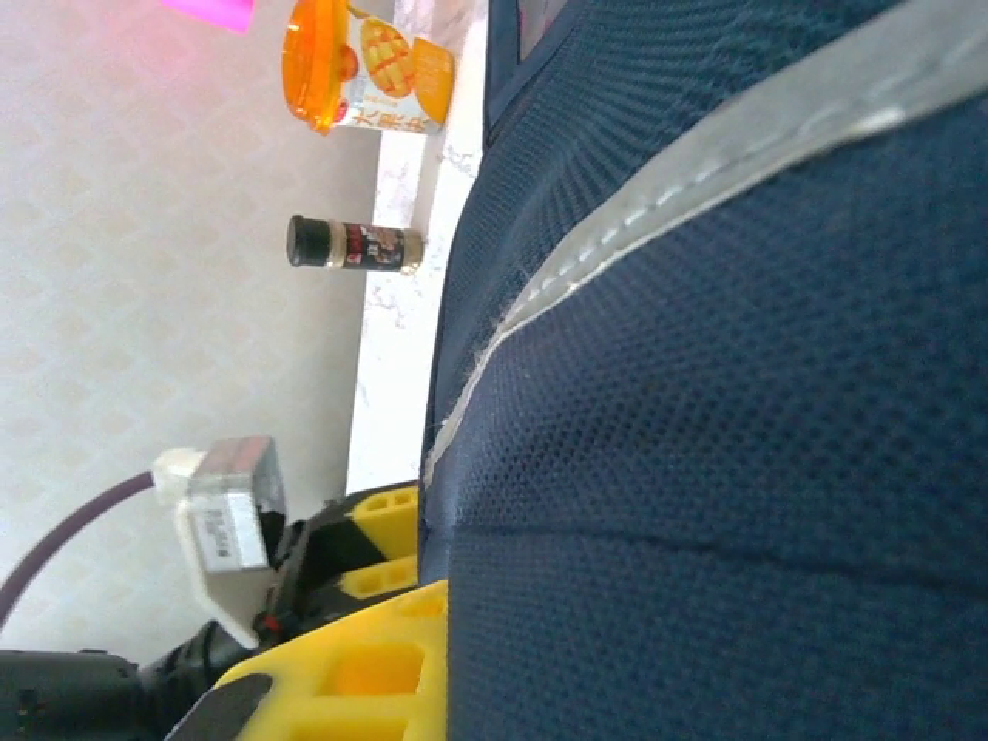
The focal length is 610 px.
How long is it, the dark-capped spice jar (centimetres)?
11.0
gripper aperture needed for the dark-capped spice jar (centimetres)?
3.5
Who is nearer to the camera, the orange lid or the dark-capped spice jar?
orange lid
